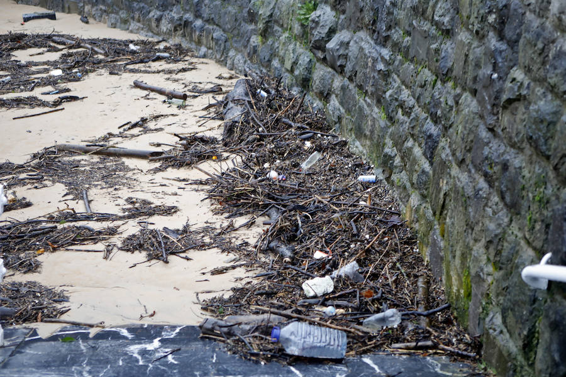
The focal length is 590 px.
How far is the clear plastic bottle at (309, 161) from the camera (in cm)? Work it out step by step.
Edge pixels: (301, 169), (320, 152)
Actual span: about 23.3 cm
Apparent span = sqrt((320 - 301)^2 + (169 - 152)^2) = 25 px
Distance = focal length * actual span / apparent span = 590 * 23.3 / 25 = 549.9 cm
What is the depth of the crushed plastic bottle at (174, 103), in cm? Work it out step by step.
Edge pixels: (165, 101), (186, 104)
Actual span: about 27.1 cm
Apparent span = sqrt((186 - 165)^2 + (104 - 101)^2) = 21 px
Distance = focal length * actual span / apparent span = 590 * 27.1 / 21 = 761.4 cm
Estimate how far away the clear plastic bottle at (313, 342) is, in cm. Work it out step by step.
Edge pixels: (270, 335), (346, 345)
Actual span: about 37.5 cm
Apparent span = sqrt((346 - 270)^2 + (345 - 335)^2) = 77 px
Distance = focal length * actual span / apparent span = 590 * 37.5 / 77 = 287.3 cm
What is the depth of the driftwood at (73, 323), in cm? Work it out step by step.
Edge pixels: (42, 320), (105, 325)
Actual span: about 34.6 cm
Apparent span = sqrt((105 - 42)^2 + (325 - 320)^2) = 63 px
Distance = focal length * actual span / apparent span = 590 * 34.6 / 63 = 324.0 cm
